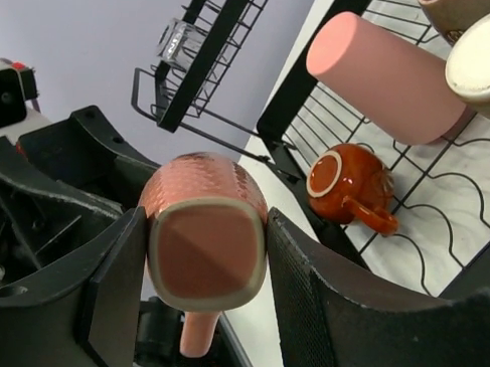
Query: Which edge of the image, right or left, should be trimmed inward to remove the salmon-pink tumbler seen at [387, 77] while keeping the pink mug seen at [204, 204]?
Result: right
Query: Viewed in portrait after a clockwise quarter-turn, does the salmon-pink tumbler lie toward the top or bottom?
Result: bottom
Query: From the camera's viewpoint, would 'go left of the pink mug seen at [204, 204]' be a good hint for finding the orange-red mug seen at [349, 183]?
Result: no
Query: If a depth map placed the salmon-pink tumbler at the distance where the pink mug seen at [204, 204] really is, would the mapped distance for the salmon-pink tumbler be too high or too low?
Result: too low
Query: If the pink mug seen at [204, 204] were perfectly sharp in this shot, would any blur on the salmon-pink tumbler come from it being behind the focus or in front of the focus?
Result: behind the focus
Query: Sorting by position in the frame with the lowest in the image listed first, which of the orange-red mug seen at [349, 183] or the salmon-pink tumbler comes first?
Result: the orange-red mug
